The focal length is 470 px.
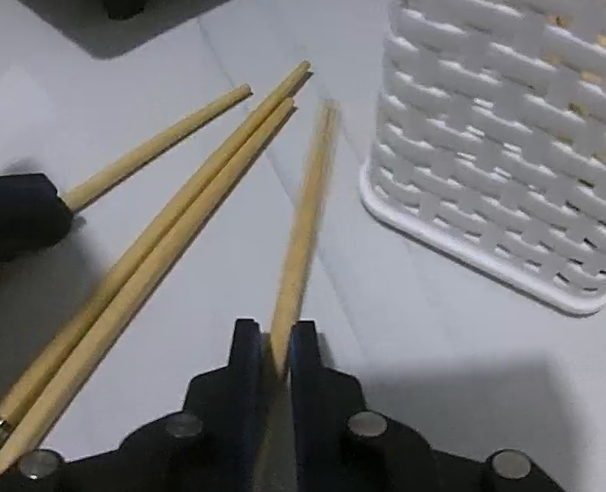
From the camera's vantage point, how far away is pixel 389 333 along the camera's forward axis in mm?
137

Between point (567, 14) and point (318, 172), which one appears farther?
point (318, 172)

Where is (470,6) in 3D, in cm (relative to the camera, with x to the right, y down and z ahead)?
(3.6, -5.0, 8.5)

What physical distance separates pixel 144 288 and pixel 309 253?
53mm

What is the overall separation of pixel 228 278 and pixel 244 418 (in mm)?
65

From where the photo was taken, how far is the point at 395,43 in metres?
0.106

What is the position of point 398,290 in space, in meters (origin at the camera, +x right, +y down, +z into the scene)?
(0.030, 0.014, 0.145)

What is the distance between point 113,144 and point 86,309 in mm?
78

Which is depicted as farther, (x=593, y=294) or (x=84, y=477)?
(x=593, y=294)

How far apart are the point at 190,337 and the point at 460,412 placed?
0.268 feet

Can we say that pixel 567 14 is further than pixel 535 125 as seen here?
No

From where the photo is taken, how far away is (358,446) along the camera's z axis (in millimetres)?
78

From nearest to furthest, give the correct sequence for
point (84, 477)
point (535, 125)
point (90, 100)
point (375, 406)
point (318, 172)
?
point (84, 477) → point (535, 125) → point (375, 406) → point (318, 172) → point (90, 100)

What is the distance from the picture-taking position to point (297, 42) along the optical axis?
0.727ft

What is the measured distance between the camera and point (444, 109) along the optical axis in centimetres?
11.1

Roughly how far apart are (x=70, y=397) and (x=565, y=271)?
0.152 meters

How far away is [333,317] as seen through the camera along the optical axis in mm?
140

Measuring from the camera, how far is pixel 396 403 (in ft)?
0.409

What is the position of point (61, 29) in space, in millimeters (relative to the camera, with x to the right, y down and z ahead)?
(-148, -132, 239)

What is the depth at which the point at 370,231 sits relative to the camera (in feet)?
0.515

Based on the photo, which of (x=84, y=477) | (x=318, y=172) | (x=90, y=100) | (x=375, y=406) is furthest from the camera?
(x=90, y=100)

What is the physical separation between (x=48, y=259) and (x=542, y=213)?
15.9 cm

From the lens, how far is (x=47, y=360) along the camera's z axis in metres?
0.124
